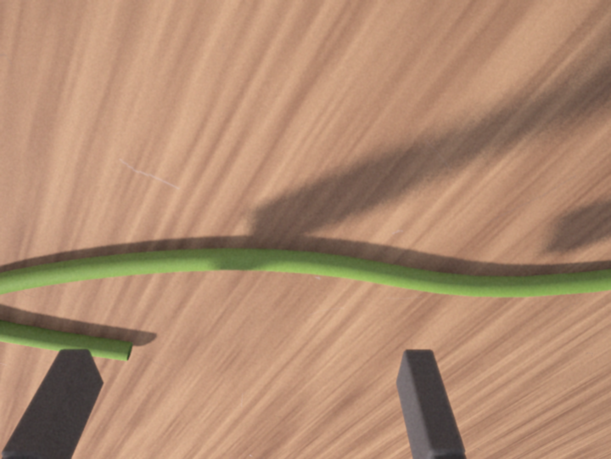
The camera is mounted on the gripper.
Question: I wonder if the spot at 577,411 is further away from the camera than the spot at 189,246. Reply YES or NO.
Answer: YES

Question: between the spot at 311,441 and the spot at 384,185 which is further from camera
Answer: spot at 311,441

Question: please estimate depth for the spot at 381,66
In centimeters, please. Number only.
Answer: 8.1

